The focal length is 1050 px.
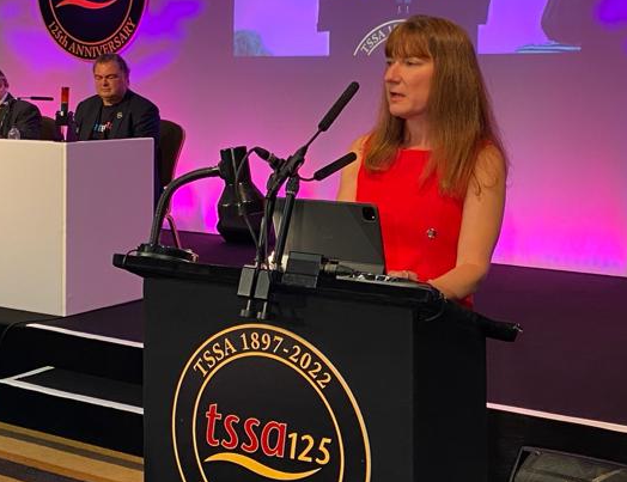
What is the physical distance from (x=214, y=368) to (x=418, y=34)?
0.94 metres

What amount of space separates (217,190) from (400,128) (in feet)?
15.9

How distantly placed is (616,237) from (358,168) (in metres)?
3.59

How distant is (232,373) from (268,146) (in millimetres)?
5382

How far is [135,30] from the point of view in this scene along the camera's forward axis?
7.67 m

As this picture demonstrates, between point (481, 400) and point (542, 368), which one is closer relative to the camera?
point (481, 400)

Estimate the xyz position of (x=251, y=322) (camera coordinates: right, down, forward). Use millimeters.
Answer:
(-107, 140, 1848)

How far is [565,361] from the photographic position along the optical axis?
3.85 m

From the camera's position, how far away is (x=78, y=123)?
619cm

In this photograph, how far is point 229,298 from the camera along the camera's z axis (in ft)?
6.14

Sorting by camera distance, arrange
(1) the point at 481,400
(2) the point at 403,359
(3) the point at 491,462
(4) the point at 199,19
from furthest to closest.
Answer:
1. (4) the point at 199,19
2. (3) the point at 491,462
3. (1) the point at 481,400
4. (2) the point at 403,359

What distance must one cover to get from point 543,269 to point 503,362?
2324mm

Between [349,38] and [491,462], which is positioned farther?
[349,38]

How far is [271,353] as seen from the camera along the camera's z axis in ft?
6.01

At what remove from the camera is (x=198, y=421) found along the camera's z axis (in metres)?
1.94

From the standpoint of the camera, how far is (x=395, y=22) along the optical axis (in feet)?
20.9

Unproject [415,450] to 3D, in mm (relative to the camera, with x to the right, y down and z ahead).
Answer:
(169, 343, 1754)

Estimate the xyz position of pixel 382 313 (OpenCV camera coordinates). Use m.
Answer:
(0.11, 0.12, 1.74)

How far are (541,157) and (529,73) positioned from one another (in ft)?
1.61

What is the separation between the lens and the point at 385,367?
1748 millimetres

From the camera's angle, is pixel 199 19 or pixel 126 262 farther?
pixel 199 19

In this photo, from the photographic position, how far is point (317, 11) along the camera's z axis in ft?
22.1

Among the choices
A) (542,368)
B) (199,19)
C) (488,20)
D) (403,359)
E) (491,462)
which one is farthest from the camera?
(199,19)
